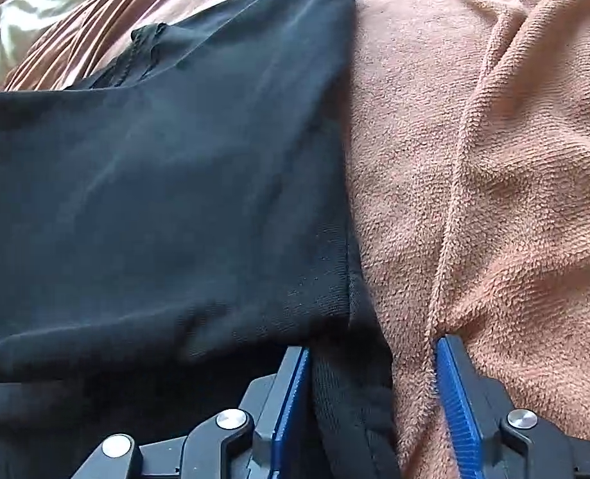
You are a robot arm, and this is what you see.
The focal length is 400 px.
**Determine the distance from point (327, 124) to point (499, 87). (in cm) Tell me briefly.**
That's roughly 8.6 cm.

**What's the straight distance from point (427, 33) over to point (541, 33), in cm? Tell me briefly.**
Approximately 7.1 cm.

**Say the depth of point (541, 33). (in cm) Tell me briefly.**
Maybe 15.1 cm.

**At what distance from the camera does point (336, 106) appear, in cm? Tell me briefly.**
Looks like 20.9 cm.

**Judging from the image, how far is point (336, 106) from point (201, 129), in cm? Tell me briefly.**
7.8 cm or so.

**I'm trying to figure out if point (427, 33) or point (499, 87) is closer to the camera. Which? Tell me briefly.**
Point (499, 87) is closer.

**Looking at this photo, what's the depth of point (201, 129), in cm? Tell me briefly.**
About 22.6 cm.

